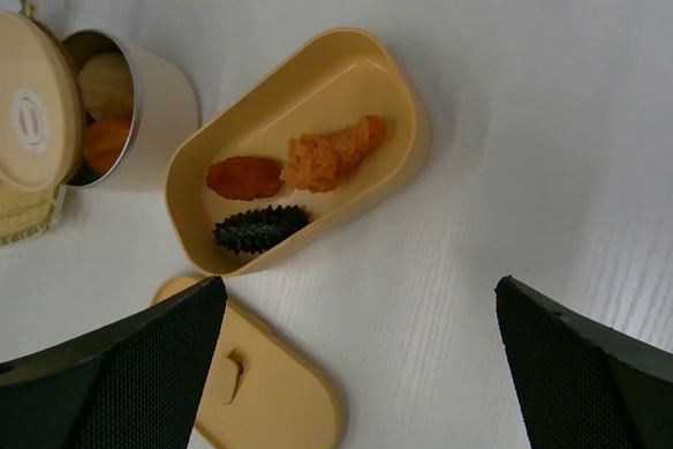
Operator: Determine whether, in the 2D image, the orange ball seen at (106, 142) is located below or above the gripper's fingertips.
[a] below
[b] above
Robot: b
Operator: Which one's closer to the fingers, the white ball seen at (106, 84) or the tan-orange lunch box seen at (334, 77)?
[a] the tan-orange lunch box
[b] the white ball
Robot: a
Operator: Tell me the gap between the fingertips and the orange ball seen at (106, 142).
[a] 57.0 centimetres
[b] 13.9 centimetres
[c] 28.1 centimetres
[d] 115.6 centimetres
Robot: c
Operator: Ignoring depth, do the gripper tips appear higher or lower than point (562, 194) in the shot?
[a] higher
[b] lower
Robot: b
